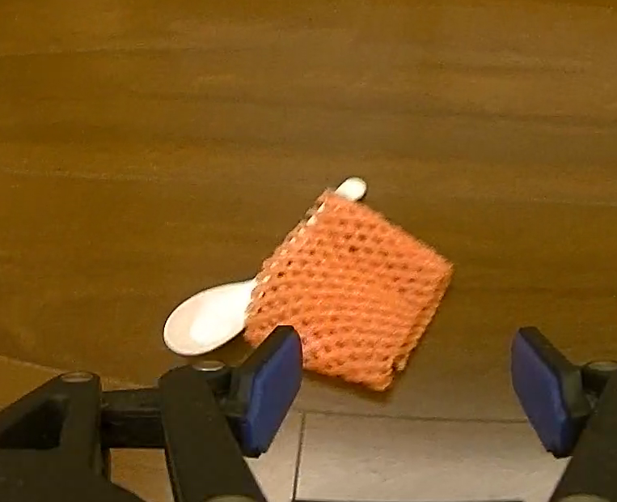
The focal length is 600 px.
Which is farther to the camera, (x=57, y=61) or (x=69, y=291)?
(x=57, y=61)

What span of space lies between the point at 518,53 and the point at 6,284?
41.2 centimetres

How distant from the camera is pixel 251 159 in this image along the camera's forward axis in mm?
396

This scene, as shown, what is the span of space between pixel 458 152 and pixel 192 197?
0.18 m

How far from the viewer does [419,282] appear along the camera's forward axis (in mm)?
315

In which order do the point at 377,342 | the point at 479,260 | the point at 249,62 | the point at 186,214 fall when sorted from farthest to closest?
the point at 249,62 > the point at 186,214 > the point at 479,260 > the point at 377,342

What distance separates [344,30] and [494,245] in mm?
233

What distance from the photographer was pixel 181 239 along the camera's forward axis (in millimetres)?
366

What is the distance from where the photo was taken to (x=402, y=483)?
0.891 ft

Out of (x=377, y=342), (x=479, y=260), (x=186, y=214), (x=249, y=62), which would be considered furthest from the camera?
(x=249, y=62)

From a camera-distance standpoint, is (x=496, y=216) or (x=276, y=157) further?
(x=276, y=157)

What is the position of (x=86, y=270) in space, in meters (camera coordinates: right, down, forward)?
(-0.140, 0.015, 0.360)

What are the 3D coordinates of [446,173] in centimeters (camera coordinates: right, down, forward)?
(8.8, -4.9, 37.4)

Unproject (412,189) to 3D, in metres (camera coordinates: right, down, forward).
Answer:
(0.064, -0.039, 0.370)

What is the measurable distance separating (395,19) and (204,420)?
448 mm

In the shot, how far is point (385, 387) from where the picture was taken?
293 millimetres

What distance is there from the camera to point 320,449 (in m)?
0.29

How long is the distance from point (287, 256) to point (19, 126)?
0.912 feet

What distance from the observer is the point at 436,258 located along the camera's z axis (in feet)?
1.05

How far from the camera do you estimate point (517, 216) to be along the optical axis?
1.147ft

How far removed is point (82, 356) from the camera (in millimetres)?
327

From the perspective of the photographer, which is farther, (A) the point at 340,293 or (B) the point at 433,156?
(B) the point at 433,156

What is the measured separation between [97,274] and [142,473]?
129 millimetres
